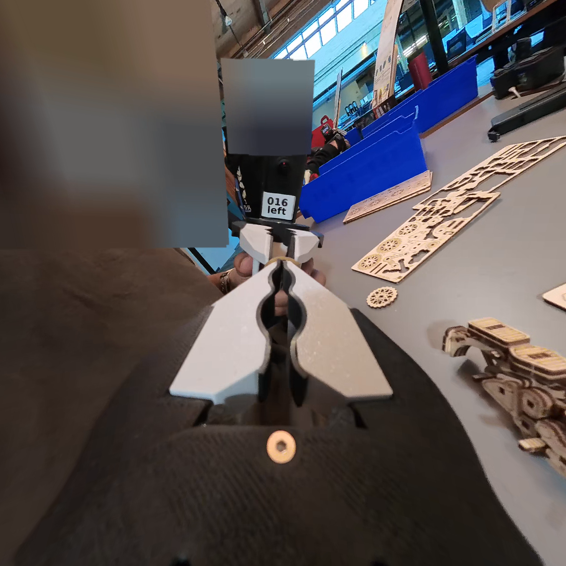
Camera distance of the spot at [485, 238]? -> 239 mm
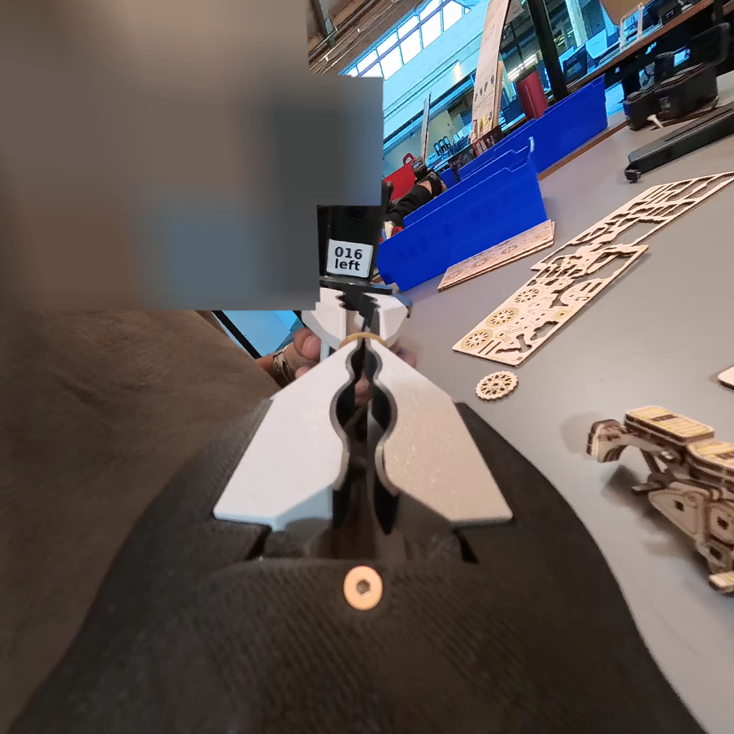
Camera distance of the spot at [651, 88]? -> 571 mm
